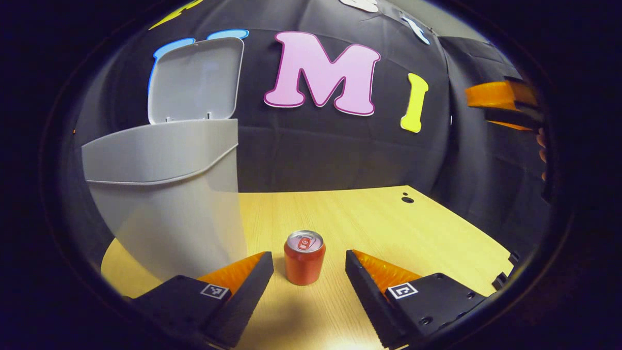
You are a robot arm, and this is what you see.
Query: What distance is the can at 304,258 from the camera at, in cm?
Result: About 20.2 cm from the camera.
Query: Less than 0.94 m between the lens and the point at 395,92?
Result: Yes.
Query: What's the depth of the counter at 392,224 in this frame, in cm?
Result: The depth is 44.0 cm.
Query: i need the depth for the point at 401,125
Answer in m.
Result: Around 0.557 m.
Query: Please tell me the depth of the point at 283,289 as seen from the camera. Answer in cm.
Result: Approximately 22.1 cm.
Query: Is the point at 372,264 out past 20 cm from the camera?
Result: No.
